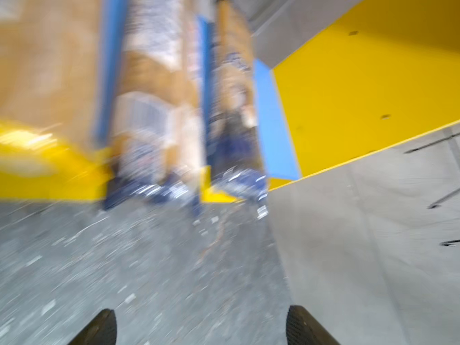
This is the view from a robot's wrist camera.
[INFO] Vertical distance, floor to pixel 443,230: 0.279 m.
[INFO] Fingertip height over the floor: 0.207 m.
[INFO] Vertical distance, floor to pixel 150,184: 0.170 m.
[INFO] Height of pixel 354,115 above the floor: 0.240 m.
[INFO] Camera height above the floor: 0.287 m.
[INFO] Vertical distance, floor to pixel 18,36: 0.178 m.
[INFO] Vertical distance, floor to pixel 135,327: 0.000 m.
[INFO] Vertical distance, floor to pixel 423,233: 0.253 m.
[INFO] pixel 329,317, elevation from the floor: 0.040 m.
